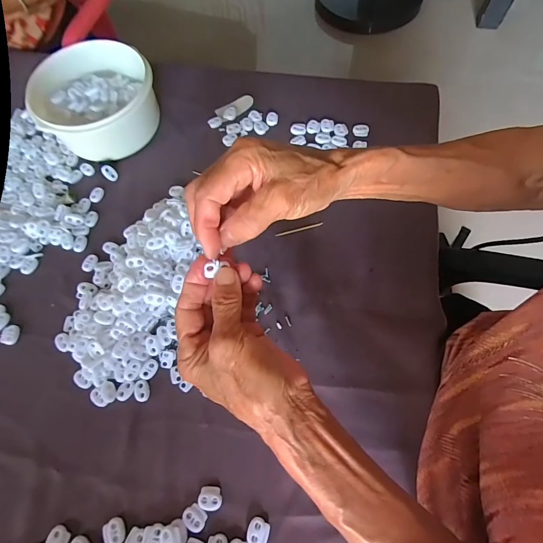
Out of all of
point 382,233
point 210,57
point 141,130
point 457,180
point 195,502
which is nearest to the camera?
point 457,180

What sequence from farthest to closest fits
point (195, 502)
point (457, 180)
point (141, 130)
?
point (141, 130) > point (195, 502) > point (457, 180)

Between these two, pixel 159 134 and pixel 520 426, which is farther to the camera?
pixel 159 134

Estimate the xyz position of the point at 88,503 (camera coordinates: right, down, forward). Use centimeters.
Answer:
(-17.8, 22.5, 33.2)

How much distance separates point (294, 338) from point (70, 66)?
48.0cm

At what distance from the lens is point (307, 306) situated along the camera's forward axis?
0.397 metres

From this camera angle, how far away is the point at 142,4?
1.742m

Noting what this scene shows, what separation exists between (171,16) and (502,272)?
2152 millimetres

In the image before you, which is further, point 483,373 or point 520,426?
point 483,373

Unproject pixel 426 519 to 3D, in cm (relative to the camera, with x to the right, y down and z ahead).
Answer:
(10.7, 17.1, 23.6)

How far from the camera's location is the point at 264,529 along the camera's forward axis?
31.6 cm

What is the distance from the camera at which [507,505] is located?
21.5cm

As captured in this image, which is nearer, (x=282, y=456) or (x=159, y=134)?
(x=282, y=456)

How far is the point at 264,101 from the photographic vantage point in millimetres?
509

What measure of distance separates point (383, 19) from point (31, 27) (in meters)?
1.194

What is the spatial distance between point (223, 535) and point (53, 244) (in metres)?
0.385

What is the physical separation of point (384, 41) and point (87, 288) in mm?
1437

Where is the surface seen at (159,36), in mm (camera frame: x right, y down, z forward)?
(-616, -1294, 1880)

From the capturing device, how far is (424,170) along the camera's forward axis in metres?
0.273

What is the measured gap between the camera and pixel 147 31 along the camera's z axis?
1821 mm

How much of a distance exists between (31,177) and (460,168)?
0.525 metres

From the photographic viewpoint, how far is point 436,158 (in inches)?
10.64

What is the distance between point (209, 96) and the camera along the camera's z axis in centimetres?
51.9
